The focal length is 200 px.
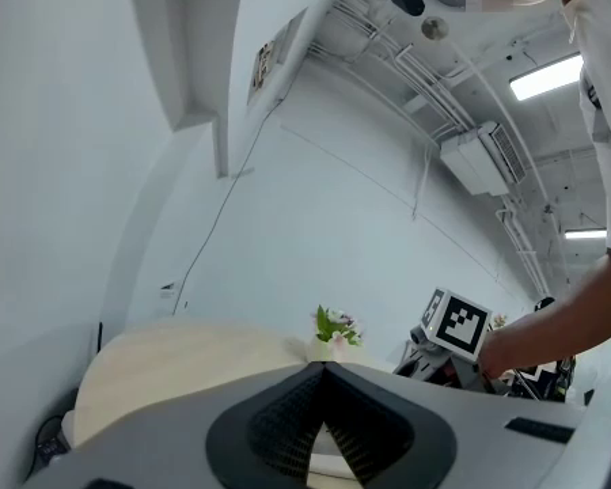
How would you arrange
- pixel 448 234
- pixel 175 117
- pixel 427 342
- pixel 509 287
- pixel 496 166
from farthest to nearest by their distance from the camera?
pixel 509 287, pixel 448 234, pixel 496 166, pixel 175 117, pixel 427 342

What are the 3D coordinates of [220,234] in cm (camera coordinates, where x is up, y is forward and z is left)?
(8.0, 147.4, 63.2)

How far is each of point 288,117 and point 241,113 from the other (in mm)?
960

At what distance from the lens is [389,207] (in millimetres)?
2012

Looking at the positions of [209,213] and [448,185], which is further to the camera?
[448,185]

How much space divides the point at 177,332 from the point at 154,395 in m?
0.283

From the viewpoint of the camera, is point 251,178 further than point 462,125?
No

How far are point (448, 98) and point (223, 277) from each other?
2733 millimetres

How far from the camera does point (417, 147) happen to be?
2203mm

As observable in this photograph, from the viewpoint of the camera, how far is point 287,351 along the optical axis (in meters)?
0.588

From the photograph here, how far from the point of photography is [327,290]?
174.1cm

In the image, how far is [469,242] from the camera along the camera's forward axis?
250.1 cm

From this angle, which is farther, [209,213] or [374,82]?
[374,82]

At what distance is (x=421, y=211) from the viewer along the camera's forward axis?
2.174 meters

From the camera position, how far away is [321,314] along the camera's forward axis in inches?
24.39

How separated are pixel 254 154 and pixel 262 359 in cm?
153.6

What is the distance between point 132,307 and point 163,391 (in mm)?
581

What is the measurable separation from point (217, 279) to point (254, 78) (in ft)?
4.299

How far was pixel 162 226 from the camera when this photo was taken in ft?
2.367

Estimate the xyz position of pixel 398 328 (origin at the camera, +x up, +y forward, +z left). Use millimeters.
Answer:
(-910, 1981, -1010)

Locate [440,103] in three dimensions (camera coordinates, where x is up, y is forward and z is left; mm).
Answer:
(1552, 1709, -1419)

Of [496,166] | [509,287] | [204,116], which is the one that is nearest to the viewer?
[204,116]

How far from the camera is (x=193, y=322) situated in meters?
0.579
